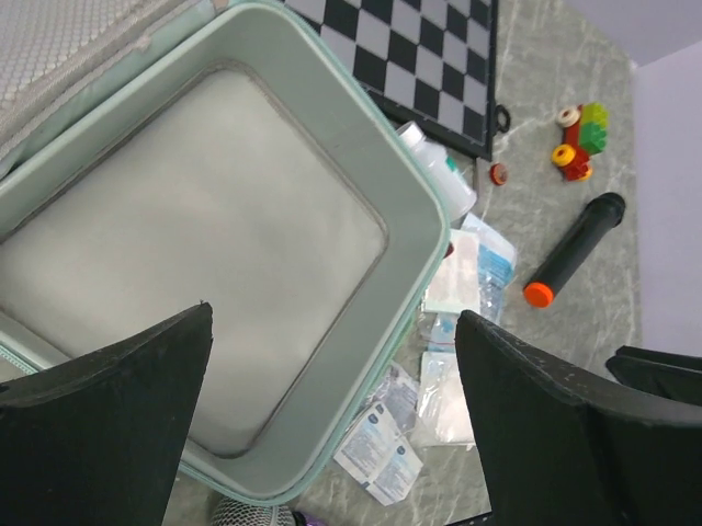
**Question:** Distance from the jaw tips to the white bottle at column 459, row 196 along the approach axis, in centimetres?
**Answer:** 23.4

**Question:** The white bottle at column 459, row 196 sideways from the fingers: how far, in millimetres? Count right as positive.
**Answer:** 108

